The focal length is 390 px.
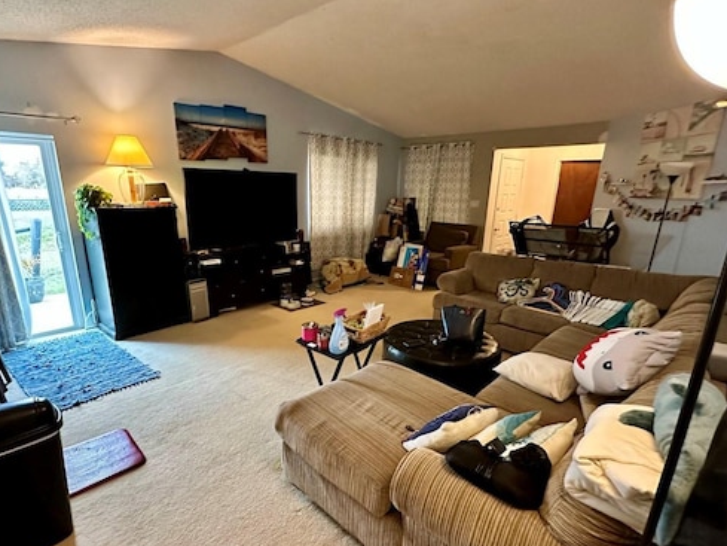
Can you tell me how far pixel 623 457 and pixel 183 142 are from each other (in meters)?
4.35

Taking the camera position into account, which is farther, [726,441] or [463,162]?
[463,162]

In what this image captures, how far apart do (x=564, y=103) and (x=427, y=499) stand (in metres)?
4.46

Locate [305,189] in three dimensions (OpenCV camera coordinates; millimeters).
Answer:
(-800, -1092, 5318)

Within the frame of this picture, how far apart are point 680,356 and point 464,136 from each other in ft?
15.6

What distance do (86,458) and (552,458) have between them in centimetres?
215

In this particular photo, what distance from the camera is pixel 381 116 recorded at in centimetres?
568

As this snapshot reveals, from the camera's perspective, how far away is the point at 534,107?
4.60 meters

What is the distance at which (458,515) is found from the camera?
1.09m

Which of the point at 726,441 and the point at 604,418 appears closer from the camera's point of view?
the point at 726,441

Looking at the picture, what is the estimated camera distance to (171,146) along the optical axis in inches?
157

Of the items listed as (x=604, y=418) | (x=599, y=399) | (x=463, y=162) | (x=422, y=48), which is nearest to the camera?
(x=604, y=418)

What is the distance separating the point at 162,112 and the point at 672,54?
4377 millimetres

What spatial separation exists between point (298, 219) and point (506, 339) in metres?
3.04

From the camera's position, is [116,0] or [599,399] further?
[116,0]

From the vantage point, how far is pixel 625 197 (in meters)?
4.77

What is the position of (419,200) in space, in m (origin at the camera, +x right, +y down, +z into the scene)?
(0.87, -1.13, 6.47)

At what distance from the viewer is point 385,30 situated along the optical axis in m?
3.40

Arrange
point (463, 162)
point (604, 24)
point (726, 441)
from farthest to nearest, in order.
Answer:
point (463, 162) → point (604, 24) → point (726, 441)

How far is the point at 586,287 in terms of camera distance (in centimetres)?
352

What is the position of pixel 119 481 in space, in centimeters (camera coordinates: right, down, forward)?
(-118, 101, 176)

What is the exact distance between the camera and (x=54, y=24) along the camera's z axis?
2.76 metres

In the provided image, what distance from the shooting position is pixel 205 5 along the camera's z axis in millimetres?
2801
